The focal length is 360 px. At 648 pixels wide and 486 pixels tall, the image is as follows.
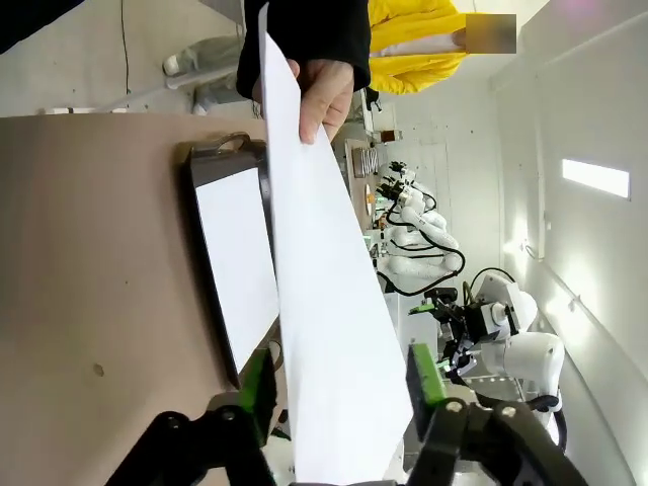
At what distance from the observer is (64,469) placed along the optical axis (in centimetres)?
21.3

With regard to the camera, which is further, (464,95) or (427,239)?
(464,95)

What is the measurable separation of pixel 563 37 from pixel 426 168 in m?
2.206

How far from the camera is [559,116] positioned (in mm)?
2507

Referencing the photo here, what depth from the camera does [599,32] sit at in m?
1.651

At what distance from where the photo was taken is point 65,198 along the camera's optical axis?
259 mm

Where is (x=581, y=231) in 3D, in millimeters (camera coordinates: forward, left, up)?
(2444, -2007, 244)

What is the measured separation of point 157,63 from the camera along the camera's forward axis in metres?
1.516

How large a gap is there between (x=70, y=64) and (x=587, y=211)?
3282mm

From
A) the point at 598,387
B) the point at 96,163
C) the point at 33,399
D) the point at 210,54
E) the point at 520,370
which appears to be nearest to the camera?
the point at 33,399

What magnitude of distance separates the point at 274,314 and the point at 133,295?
1.209 ft

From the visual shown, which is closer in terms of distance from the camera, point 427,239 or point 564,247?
point 427,239

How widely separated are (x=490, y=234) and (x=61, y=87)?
13.947 feet

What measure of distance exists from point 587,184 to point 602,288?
2.583 ft

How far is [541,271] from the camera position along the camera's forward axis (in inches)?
124.19

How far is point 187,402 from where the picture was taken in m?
0.411

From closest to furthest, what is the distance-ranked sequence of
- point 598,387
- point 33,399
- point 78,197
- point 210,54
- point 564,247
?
point 33,399, point 78,197, point 210,54, point 598,387, point 564,247

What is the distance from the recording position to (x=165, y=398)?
0.371 m

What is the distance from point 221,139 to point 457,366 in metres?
0.512

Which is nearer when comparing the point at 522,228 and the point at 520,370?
the point at 520,370

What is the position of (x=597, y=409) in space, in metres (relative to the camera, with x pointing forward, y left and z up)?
(2.124, -2.062, -1.140)

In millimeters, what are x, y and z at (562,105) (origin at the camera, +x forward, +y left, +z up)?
(2429, -1932, 1301)

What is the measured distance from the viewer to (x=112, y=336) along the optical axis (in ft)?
1.010
